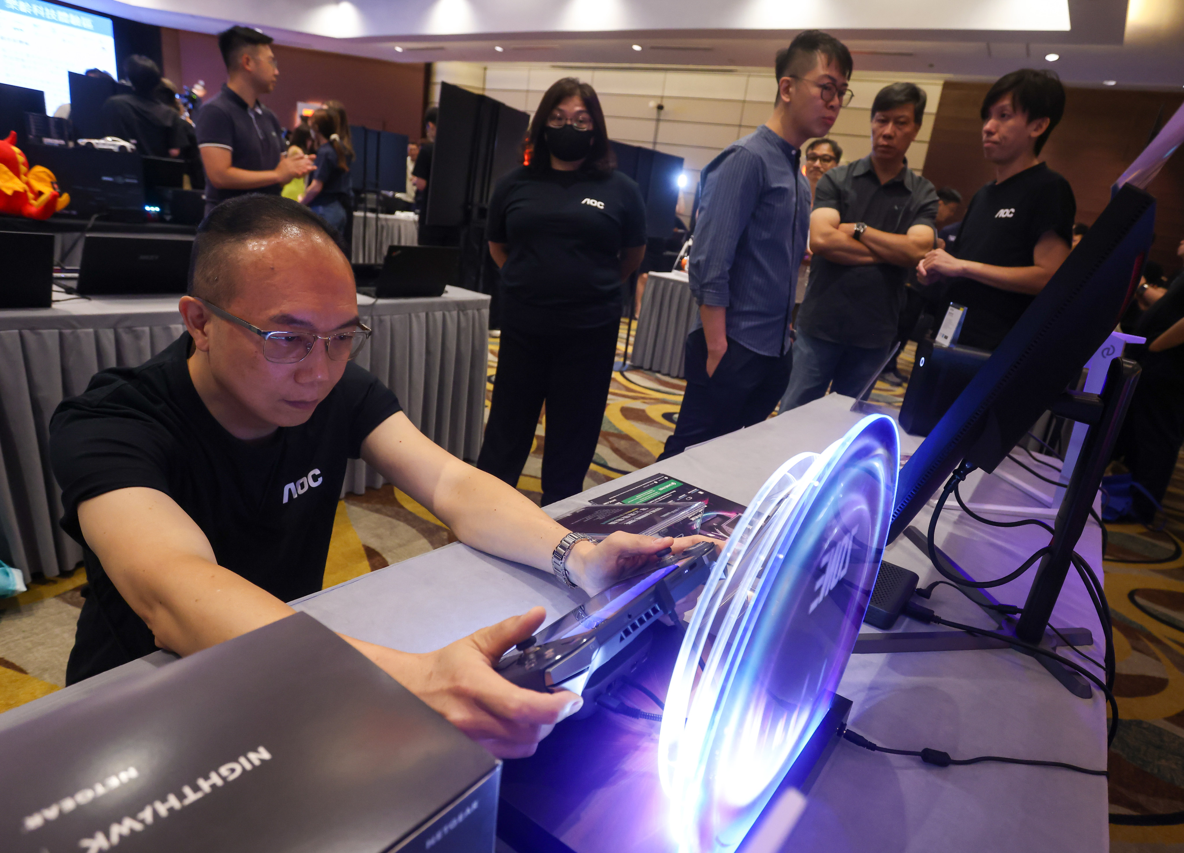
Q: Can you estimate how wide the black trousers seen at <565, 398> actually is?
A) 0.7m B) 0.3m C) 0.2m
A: B)
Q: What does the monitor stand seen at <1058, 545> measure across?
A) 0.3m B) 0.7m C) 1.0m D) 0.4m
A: A)
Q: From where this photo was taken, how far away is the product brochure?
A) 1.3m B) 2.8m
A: A)
